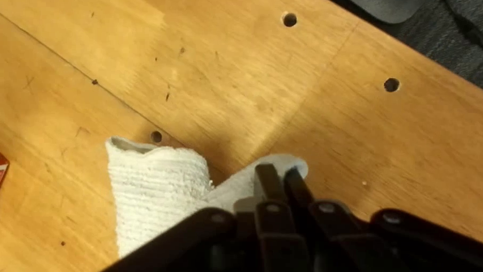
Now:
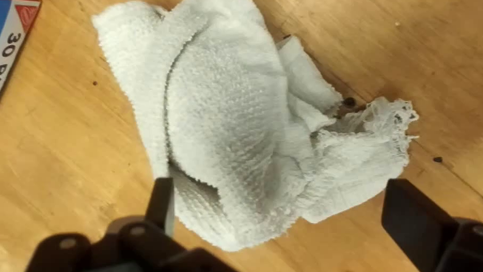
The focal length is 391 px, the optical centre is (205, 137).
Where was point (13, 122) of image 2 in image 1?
out of view
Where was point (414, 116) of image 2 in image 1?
out of view
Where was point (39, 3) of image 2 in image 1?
[6, 165]
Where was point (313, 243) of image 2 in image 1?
out of view
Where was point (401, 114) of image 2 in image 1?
out of view
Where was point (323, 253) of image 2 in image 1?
out of view
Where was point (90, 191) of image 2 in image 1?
out of view
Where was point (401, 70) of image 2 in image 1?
hidden
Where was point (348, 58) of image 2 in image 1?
hidden
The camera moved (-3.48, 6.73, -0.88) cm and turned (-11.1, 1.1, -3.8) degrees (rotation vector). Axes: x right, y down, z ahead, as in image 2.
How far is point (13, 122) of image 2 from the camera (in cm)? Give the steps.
In image 1: out of view, so can't triangulate
Depth by eye: about 40.8 cm
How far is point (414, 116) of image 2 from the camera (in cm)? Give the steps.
In image 1: out of view, so can't triangulate
Depth by eye: about 29.1 cm
